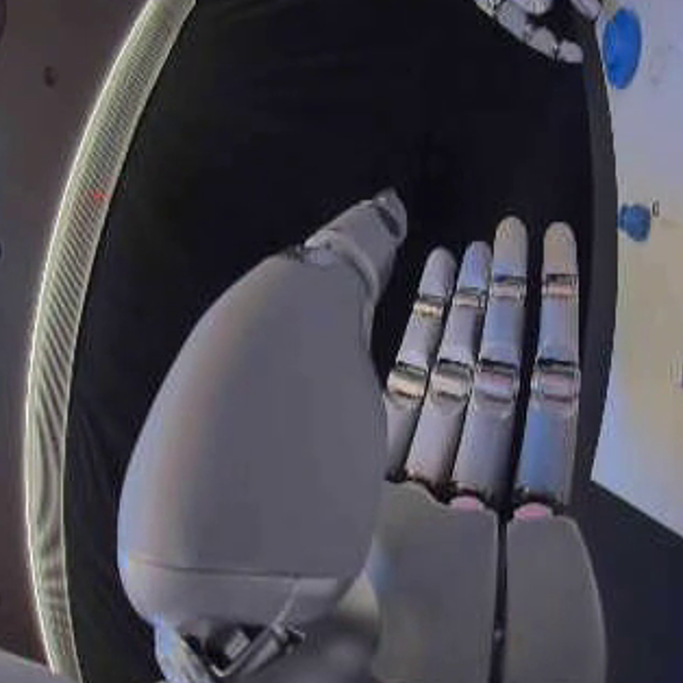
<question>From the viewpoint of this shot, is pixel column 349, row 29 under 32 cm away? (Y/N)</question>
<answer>N</answer>
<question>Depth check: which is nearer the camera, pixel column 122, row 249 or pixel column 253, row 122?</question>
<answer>pixel column 253, row 122</answer>
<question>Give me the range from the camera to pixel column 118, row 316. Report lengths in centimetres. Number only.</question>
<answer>76.6</answer>
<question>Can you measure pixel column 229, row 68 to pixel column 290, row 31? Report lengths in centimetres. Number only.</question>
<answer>22.1</answer>
